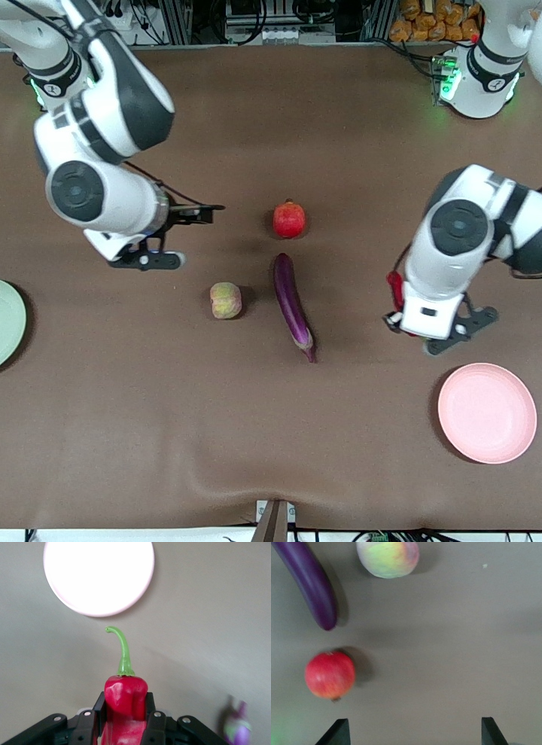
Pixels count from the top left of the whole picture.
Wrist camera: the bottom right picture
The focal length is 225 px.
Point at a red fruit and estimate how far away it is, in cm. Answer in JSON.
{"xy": [330, 675], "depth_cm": 34.2}
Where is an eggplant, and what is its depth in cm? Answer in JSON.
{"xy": [298, 561], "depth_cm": 28.8}
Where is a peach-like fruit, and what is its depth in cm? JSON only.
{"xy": [387, 543], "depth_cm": 24.0}
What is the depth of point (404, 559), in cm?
25.4
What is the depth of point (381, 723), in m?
0.48
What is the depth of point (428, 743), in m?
0.49
